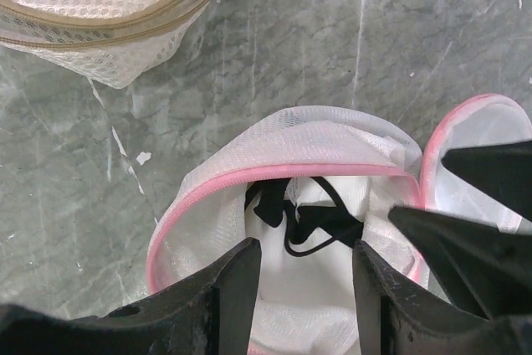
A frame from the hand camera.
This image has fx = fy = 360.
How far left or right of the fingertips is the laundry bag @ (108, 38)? That's 9.5cm to the left.
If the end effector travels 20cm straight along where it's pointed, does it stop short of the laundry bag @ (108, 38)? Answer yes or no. no
